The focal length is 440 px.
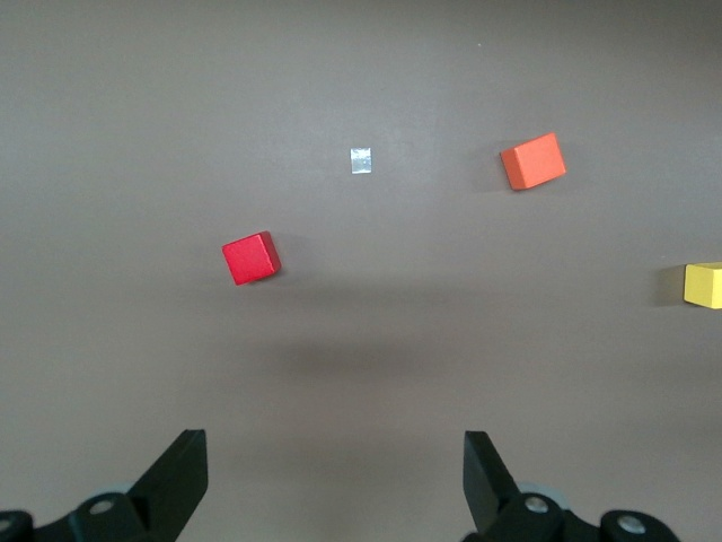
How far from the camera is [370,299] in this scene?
22.30 inches

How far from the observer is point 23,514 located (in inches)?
4.00

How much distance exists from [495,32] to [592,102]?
147 millimetres

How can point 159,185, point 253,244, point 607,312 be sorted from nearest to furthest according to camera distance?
point 253,244, point 159,185, point 607,312

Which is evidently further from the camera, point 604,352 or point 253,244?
point 604,352

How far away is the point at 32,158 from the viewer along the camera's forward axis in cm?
52.7

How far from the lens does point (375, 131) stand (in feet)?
1.746

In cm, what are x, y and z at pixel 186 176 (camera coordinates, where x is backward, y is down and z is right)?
(-53.6, -12.2, -21.9)

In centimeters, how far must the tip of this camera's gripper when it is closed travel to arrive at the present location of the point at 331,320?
40.6

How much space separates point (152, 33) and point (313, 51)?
188mm

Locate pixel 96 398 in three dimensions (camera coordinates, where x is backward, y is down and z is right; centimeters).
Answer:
(-57.8, 16.3, -35.8)

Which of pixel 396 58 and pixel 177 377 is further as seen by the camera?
pixel 177 377

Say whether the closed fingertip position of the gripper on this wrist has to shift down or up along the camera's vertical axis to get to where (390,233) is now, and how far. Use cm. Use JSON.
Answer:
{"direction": "up", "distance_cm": 11.6}

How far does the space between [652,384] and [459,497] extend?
30.8cm

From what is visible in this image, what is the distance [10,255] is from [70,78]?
232mm

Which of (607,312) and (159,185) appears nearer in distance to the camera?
(159,185)

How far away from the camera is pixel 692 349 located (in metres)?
0.587

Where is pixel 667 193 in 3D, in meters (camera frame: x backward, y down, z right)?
(-0.553, -0.105, 0.386)

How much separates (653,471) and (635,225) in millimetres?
353

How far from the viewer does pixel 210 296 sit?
0.561 meters

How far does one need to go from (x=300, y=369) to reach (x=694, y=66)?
620 millimetres

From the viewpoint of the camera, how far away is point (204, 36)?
51.0 cm

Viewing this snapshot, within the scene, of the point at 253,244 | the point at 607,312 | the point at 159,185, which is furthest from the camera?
the point at 607,312

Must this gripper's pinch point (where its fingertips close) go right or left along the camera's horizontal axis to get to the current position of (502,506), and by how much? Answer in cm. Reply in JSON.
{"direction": "right", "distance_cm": 4.6}

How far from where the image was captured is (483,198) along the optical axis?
0.549 m

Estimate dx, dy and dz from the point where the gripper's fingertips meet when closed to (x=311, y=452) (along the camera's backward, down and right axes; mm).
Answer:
(-434, 179, -62)

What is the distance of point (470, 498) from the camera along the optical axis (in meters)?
0.138
